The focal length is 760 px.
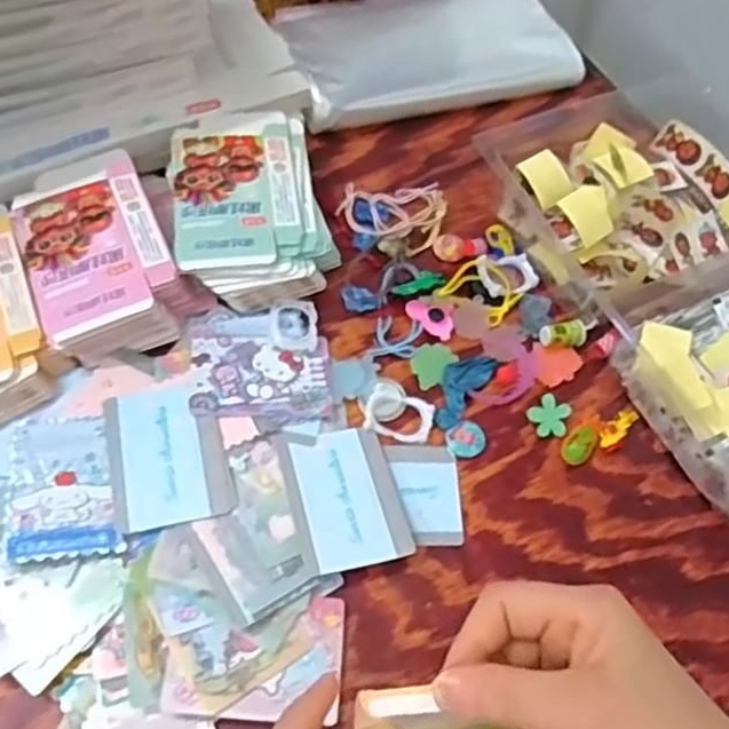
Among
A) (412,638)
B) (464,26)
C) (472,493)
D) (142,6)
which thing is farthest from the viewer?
(464,26)

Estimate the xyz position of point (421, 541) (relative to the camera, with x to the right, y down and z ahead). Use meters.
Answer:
(0.033, 0.103, 0.440)

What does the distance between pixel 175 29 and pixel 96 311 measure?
22.0 centimetres

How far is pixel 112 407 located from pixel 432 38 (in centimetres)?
44.6

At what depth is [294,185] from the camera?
0.53m

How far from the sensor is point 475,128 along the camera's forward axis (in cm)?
63.1

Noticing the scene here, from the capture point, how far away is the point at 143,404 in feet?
1.50

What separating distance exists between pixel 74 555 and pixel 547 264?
1.180 ft

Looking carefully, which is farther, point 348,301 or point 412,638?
point 348,301

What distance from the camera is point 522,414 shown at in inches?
19.16

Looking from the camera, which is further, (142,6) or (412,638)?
(142,6)

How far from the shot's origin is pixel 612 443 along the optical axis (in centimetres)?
47.4

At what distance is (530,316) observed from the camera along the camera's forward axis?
1.735 feet

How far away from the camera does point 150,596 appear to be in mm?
400

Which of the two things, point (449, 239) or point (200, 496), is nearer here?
point (200, 496)

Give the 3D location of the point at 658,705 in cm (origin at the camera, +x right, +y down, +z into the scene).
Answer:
(10.8, 12.6, 28.0)

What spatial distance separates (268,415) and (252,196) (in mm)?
158

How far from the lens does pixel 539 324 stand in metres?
0.53

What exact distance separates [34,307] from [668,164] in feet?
1.60

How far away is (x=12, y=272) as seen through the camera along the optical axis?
1.593ft

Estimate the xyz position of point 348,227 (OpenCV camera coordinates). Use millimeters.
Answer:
(-12, -101, 556)

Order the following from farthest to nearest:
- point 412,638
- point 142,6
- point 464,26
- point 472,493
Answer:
1. point 464,26
2. point 142,6
3. point 472,493
4. point 412,638

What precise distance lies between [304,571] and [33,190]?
12.74 inches
